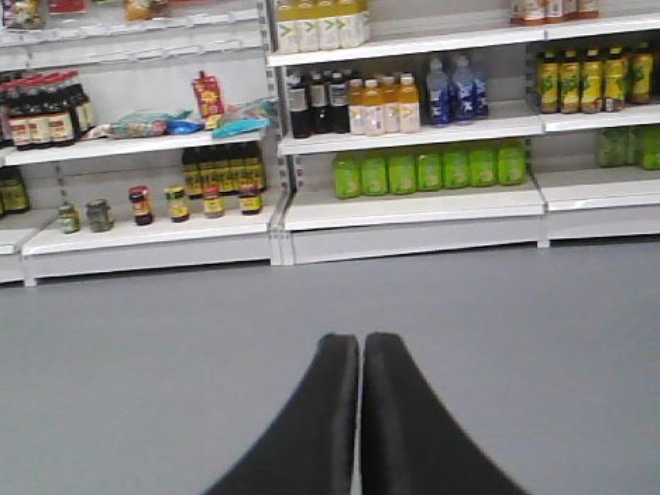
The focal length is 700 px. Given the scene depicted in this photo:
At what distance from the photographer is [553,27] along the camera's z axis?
214.9cm

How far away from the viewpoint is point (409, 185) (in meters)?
2.44

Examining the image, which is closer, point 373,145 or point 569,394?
point 569,394

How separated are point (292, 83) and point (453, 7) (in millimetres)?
627

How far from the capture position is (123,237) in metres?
2.44

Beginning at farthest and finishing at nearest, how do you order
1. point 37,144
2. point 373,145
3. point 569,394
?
point 37,144
point 373,145
point 569,394

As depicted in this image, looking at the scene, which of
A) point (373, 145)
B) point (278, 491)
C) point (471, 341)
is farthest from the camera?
point (373, 145)

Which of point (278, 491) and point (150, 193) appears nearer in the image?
point (278, 491)

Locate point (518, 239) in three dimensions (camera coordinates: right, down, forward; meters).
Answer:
(0.626, -0.028, 2.304)

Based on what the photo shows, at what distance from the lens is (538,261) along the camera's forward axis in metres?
2.21

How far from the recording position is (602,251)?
87.05 inches

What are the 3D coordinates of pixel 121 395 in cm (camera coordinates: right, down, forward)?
(-52.5, 37.3, 182.1)

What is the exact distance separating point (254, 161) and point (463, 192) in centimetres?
76.6

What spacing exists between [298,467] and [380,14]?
2.50 m

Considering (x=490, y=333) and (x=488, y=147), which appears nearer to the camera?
(x=490, y=333)

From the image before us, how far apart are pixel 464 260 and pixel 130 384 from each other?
1.09 metres

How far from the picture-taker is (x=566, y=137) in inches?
98.67

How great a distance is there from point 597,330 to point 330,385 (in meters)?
1.86

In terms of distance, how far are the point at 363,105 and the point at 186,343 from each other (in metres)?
0.93

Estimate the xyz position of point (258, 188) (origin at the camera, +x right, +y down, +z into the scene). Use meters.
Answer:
(-0.258, -0.214, 2.518)

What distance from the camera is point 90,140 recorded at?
8.016 ft

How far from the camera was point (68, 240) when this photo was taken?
2.49m

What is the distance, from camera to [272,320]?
2073mm
